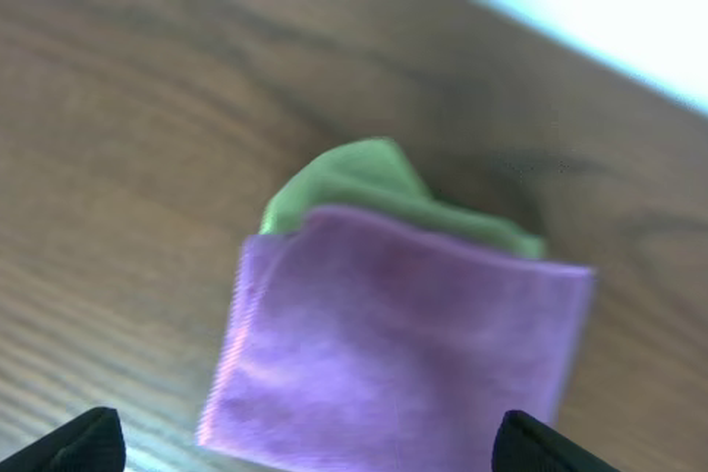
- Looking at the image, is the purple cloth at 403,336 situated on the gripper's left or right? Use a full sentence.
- The purple cloth at 403,336 is positioned to the gripper's right.
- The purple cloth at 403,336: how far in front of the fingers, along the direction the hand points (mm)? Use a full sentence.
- The remaining forward travel before the fingers are even with the purple cloth at 403,336 is 104 millimeters.
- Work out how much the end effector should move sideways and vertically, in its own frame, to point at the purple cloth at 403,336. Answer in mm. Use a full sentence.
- In the gripper frame, pointing the fingers straight at the purple cloth at 403,336 calls for a shift of 44 millimeters to the right and 49 millimeters down.
